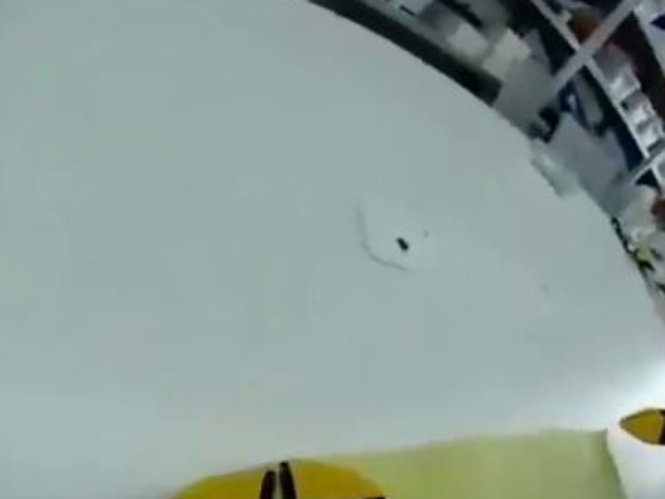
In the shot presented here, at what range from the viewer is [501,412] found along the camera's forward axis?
8.85 inches

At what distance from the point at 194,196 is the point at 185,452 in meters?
0.128

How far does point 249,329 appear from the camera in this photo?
6.52 inches

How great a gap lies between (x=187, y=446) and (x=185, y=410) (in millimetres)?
14

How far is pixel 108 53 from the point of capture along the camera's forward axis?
235 mm

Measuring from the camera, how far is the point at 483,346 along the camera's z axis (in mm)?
253

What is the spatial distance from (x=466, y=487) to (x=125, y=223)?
219 mm

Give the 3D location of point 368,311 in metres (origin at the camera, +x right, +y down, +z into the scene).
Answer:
(0.020, 0.034, 0.212)

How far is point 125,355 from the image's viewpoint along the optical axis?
0.420ft

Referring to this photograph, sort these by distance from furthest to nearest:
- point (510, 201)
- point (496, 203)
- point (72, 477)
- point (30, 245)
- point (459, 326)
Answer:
point (510, 201), point (496, 203), point (459, 326), point (30, 245), point (72, 477)

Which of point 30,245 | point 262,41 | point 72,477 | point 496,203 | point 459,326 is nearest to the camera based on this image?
point 72,477

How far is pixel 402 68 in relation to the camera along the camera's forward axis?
1.986 ft

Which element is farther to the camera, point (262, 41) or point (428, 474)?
point (262, 41)

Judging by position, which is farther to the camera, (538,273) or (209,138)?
(538,273)

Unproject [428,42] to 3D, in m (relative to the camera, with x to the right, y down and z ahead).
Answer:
(0.646, -1.325, 2.191)

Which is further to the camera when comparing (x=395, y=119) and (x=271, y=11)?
(x=271, y=11)

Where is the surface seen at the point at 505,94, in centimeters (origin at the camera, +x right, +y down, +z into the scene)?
(85.8, -76.4, 165.8)

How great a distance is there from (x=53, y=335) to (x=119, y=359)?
2.8 centimetres

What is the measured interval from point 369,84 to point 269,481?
1.479 ft

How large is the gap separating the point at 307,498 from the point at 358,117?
34.3cm

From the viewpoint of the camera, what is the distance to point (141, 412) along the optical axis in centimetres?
11.9

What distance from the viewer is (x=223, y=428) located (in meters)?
0.133

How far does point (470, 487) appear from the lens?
17.1 centimetres
